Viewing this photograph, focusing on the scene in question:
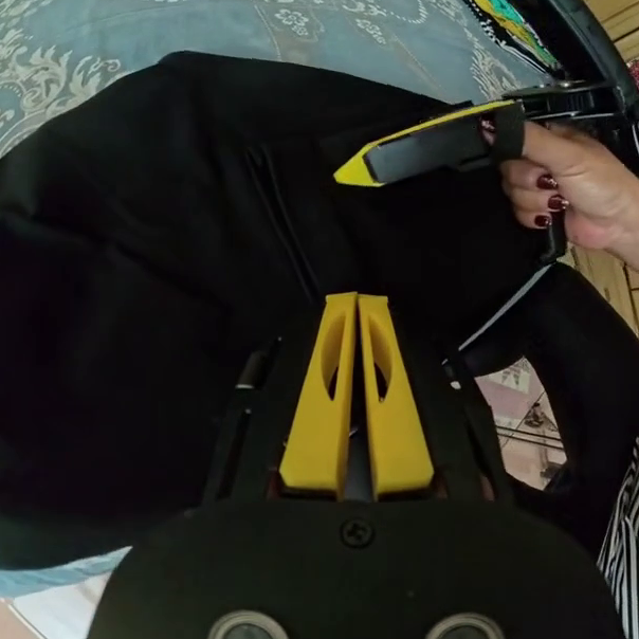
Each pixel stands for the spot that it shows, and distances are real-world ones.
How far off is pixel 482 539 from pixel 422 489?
20 mm

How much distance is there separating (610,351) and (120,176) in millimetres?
624

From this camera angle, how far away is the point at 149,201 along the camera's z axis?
196 mm

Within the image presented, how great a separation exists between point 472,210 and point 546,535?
33.1 cm

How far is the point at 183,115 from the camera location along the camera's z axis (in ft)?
0.645

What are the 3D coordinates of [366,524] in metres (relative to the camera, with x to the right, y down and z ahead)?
(0.008, 0.040, 0.049)

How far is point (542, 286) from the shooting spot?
0.430m

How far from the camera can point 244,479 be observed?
64 millimetres

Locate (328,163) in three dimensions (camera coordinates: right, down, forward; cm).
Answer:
(0.5, -14.2, 24.9)

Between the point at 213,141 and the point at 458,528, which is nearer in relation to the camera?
the point at 458,528

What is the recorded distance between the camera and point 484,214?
295 mm

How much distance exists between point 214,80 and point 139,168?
0.111 metres

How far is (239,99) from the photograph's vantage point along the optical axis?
0.722 ft

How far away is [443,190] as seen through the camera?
0.280 metres

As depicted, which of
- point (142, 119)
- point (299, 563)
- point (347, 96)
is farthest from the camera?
point (347, 96)

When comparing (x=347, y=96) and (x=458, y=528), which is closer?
(x=458, y=528)

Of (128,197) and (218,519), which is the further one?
(128,197)

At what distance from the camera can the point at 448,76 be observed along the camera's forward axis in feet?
1.204

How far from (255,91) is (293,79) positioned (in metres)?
0.048

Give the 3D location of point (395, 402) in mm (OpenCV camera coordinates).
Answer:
(20, 23, 78)

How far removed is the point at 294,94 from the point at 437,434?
0.312m

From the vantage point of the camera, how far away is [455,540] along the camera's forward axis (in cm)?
4.3

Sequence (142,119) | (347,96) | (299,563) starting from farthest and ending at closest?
(347,96) > (142,119) > (299,563)
